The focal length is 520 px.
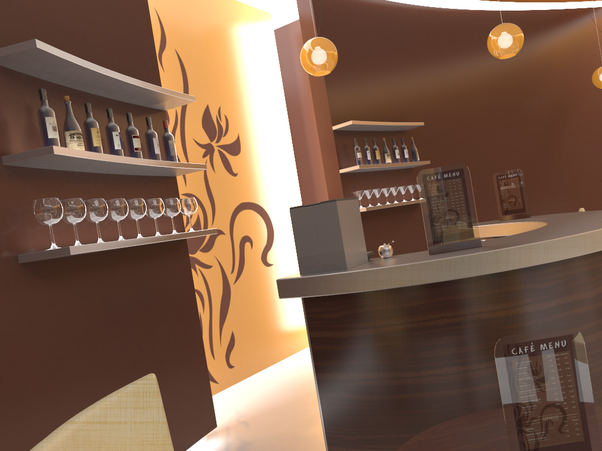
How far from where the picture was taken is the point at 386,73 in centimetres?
602

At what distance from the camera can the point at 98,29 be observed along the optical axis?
3.01 m

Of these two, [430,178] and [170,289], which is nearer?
[430,178]

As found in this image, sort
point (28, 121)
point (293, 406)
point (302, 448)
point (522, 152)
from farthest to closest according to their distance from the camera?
point (522, 152), point (293, 406), point (302, 448), point (28, 121)

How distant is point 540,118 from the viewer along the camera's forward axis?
7258 mm

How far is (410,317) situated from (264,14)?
461 centimetres

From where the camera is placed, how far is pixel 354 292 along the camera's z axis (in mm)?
2368

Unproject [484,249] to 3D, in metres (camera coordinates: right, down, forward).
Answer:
(0.84, 0.11, 2.38)

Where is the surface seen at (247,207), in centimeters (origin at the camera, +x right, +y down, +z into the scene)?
(-54, -18, 522)

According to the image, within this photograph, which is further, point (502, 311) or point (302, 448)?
point (302, 448)

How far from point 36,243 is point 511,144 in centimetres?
632

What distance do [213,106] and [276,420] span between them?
9.59ft

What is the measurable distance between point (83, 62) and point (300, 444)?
248 centimetres

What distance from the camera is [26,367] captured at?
2.15m

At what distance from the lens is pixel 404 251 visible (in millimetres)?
5908

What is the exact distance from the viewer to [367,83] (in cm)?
579

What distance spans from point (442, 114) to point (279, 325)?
10.9 ft

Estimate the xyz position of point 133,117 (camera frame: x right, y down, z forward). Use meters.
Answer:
(-1.02, -0.66, 3.18)

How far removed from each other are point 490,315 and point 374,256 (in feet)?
10.5

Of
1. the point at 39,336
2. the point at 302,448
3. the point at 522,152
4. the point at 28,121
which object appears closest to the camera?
the point at 39,336

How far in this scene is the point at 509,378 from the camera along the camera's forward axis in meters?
1.21

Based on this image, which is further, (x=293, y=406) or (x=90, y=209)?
(x=293, y=406)

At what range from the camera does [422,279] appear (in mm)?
2291
